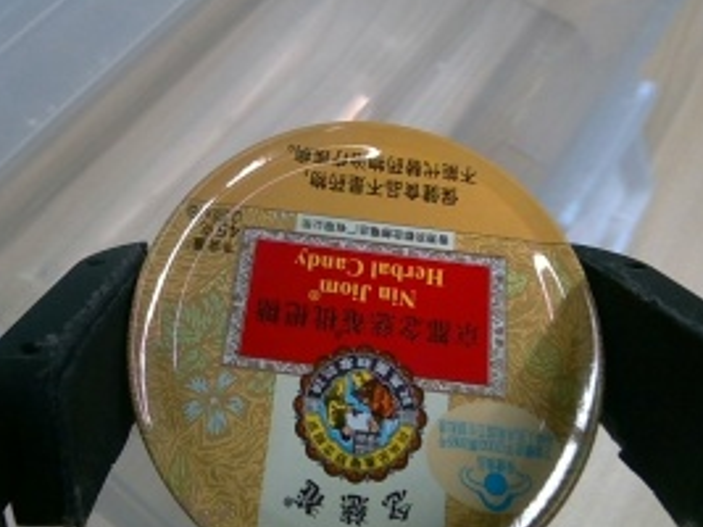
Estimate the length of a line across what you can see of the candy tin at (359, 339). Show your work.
Real size ≈ 6.3 cm
Edge pixels: (132, 342), (595, 336)
Size in pixels = √((595 − 132)² + (342 − 336)²) = 463 px
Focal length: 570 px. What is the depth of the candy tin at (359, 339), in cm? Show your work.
Depth = focal length × real size ÷ size in pixels = 570 × 6.3 ÷ 463 = 7.8 cm
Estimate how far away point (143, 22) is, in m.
0.312
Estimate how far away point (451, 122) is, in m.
0.293
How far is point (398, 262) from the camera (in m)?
0.080
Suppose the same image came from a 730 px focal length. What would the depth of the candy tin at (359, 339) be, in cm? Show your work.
Depth = focal length × real size ÷ size in pixels = 730 × 6.3 ÷ 463 = 9.9 cm
